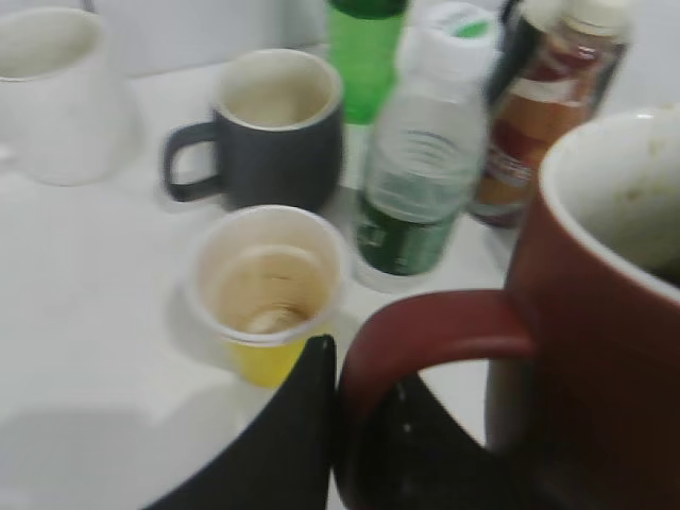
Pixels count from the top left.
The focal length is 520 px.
Input: How far back is the point at (16,123) relative to the point at (350,452), as seen by the camera? Tell me briefly.
Output: Approximately 9.3 inches.
Input: does the camera sit more than 9 inches from the point at (115,202)
Output: Yep.
Input: Range to the point at (408,159)? Answer in a sentence.
Output: That's 9.5 inches.
Input: Next, the distance between the point at (115,202) and the point at (408,159). Answer in a sentence.
Output: That's roughly 8.7 inches.
Input: Tell me the distance from the camera to the point at (237,259). Answer in a sentence.
Output: It's about 10.4 inches away.
Input: In this picture, how far from the camera is the point at (85,103)? Answer in a sentence.
Output: The point at (85,103) sits about 13.0 inches away.
Input: Find the depth of the point at (487,175). Tell me briefly.
Output: Close to 13.4 inches.
Input: how far between the point at (350,452) and the point at (16,123)
Answer in a sentence.
Output: My estimate is 13.0 inches.
